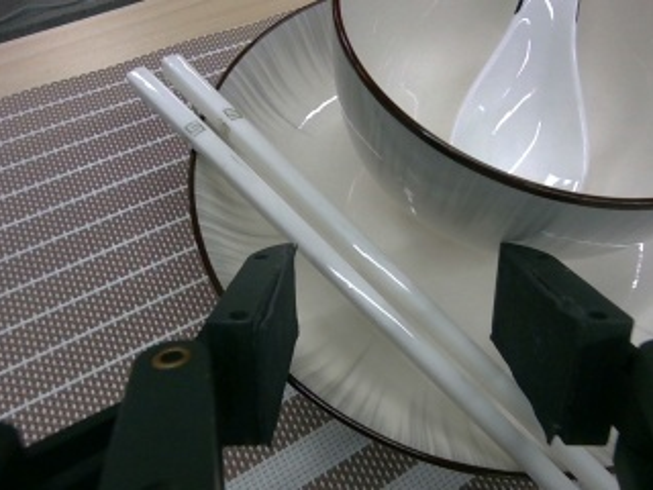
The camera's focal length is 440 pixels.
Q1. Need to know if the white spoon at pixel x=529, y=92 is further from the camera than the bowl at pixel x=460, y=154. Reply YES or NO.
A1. YES

